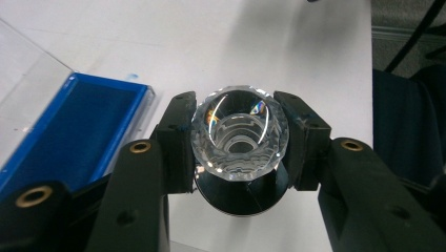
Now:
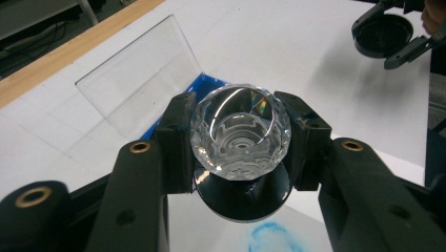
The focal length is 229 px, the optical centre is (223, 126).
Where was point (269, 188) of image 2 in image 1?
on the gripper
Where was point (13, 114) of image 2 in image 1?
out of view
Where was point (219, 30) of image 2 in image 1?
[104, 1]
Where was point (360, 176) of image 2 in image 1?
on the gripper
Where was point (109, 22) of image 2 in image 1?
out of view
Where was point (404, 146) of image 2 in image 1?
[347, 114]
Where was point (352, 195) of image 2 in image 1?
on the gripper
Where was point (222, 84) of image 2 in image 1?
[102, 82]
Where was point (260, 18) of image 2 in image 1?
out of view
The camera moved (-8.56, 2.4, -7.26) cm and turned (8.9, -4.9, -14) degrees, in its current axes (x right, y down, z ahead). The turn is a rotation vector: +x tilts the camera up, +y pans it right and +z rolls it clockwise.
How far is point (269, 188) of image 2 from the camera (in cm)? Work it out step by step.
Same point in image 1: it moves with the camera, so can't triangulate
Estimated depth ~ 9.9 cm
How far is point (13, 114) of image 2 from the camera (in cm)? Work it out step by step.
Same point in image 1: out of view, so can't triangulate
Estimated depth ~ 30.5 cm
